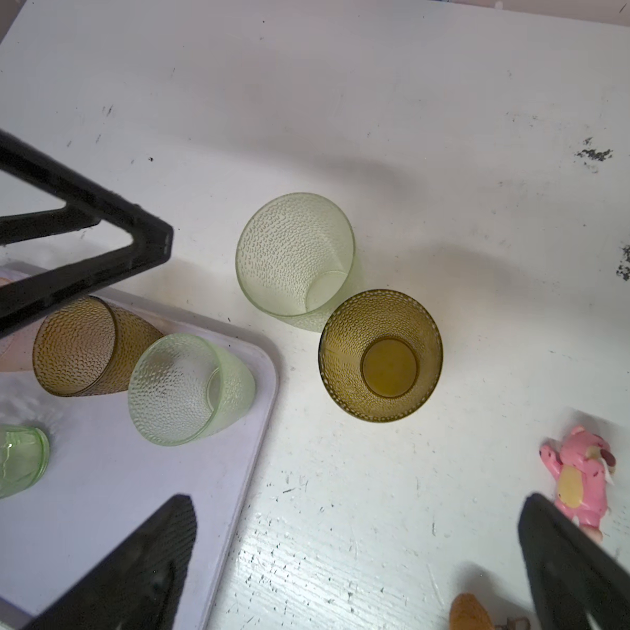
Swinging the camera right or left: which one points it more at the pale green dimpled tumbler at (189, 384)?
left

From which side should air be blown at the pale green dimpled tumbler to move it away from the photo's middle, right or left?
right

